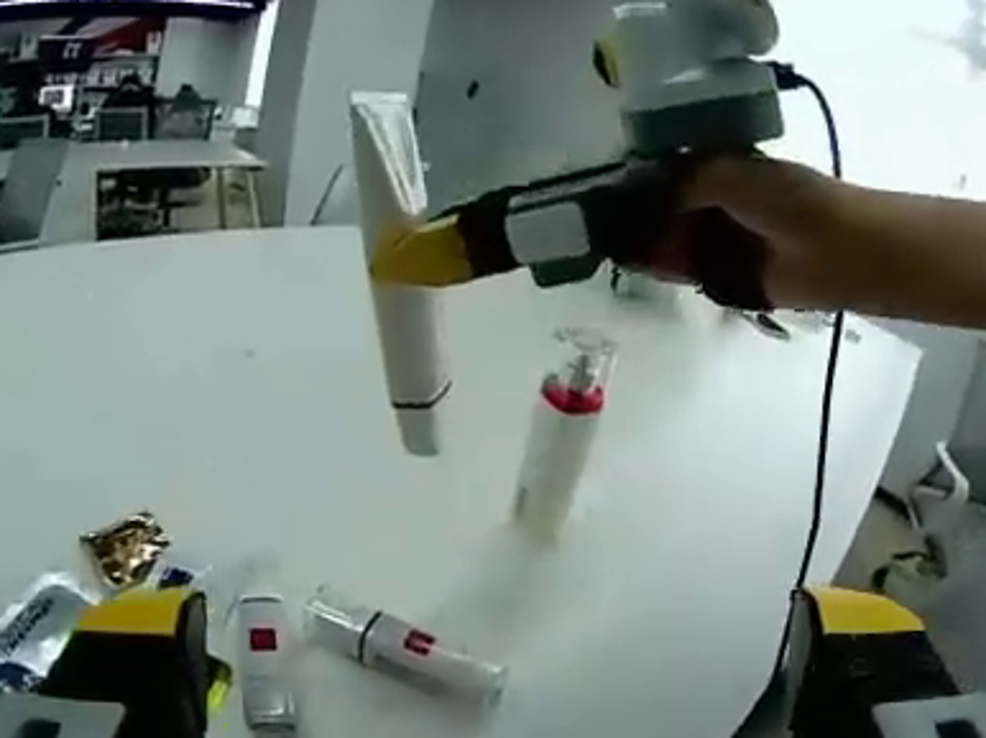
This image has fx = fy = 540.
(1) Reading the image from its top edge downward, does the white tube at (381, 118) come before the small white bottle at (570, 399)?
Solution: yes
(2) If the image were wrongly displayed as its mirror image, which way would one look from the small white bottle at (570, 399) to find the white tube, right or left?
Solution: right
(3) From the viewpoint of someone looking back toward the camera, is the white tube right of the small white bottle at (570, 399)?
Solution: yes
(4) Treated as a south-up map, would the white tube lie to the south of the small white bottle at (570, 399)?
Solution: yes
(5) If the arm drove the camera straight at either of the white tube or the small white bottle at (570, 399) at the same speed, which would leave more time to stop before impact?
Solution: the small white bottle
